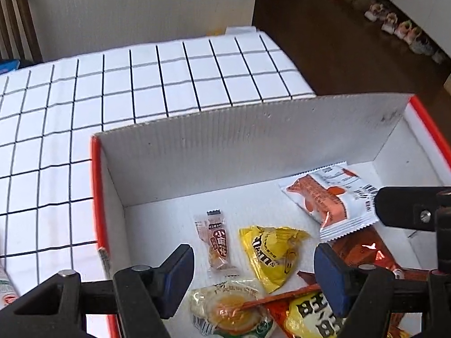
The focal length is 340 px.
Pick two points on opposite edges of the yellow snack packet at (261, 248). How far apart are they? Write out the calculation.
True size ≈ 5.4 cm
Edges: (239, 237), (293, 265)
Apparent size = √((293 − 239)² + (265 − 237)²) = 61 px
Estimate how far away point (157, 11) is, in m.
1.073
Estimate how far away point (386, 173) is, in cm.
35.2
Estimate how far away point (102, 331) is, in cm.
24.1
